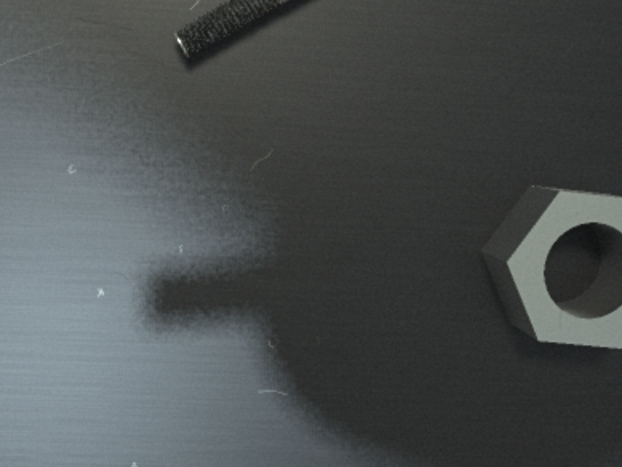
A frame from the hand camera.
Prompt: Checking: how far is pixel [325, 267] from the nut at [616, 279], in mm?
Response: Around 77 mm.

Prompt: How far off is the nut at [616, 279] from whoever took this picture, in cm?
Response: Around 23.7 cm.

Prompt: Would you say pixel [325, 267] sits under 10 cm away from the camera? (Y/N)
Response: N.

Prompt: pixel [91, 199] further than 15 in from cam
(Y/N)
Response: N.

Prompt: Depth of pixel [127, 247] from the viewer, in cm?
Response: Around 22.9 cm.

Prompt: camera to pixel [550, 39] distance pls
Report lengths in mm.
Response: Around 237 mm.

